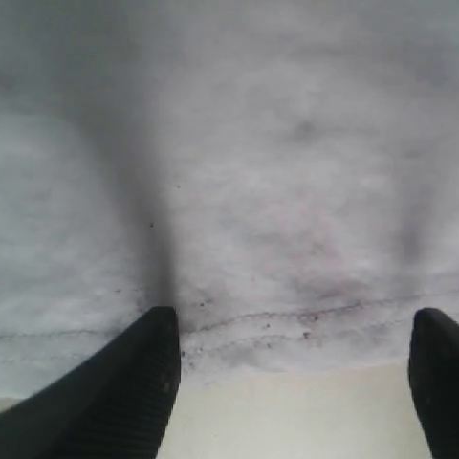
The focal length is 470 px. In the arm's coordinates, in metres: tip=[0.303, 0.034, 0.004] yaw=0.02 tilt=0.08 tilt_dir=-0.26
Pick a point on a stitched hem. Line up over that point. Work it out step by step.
Stitched hem: at (305, 316)
Where the gripper would land: (286, 296)
Error right in the image ~ 0.006 m
Error up in the image ~ -0.008 m
Image right, in the arm's axes = (cos(yaw), sin(yaw)) = (cos(0.02), sin(0.02)) = (1.000, 0.020)
Image up, in the arm's axes = (-sin(yaw), cos(yaw)) = (-0.020, 1.000)
Move = error right * image right + error up * image up = 0.006 * (1.000, 0.020) + (-0.008) * (-0.020, 1.000) = (0.006, -0.008) m
Target = tip + move = (0.303, 0.034) + (0.006, -0.008) = (0.309, 0.026) m
Length of the move = sqrt(0.006**2 + (-0.008)**2) = 0.010 m
Lined up to begin with (within 0.02 m)? 0.010 < 0.02, so yes
